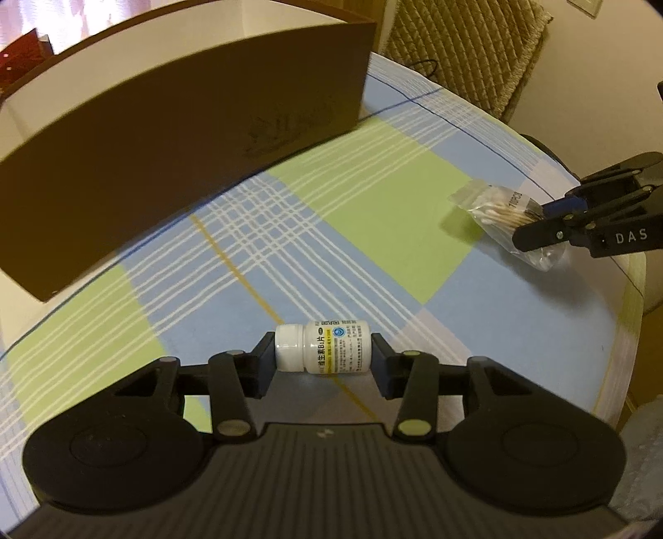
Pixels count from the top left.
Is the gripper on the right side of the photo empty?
No, it's holding a clear plastic packet.
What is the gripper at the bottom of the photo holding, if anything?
A small white bottle
So how far is the bottle seen at <324, 347> from point <507, 232>, in mm?
150 mm
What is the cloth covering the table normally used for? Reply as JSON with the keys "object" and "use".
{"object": "tablecloth", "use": "covering and protecting a table"}
What's the camera depth reading for the bottle seen at <324, 347>, in mm?
142 mm
Depth estimate for point <507, 232>, please. [mm]
188 mm
distance camera point <207, 115>
[mm]
176 mm
